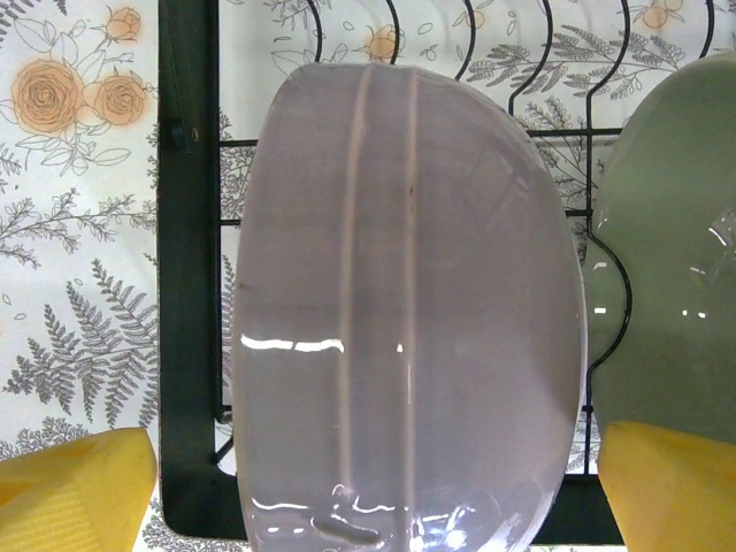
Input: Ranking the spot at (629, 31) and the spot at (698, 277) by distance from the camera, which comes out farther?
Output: The spot at (629, 31).
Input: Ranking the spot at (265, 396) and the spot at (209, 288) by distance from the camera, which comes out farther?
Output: The spot at (209, 288).
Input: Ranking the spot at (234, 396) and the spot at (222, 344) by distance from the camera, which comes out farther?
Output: The spot at (222, 344).
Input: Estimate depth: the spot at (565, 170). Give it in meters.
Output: Approx. 0.227 meters.
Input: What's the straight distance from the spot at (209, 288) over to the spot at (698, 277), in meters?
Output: Approx. 0.208 meters.
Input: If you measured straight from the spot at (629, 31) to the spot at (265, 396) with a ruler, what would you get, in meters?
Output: Approx. 0.256 meters.
